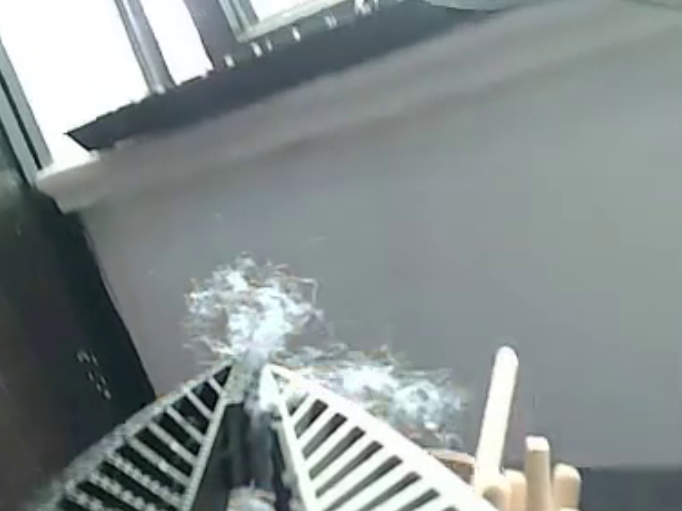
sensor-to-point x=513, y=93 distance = 0.518 m
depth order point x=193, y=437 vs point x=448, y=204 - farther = point x=448, y=204
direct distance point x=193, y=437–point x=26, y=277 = 0.602 m
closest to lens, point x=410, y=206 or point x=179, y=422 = point x=179, y=422
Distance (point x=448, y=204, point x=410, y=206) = 0.028 m
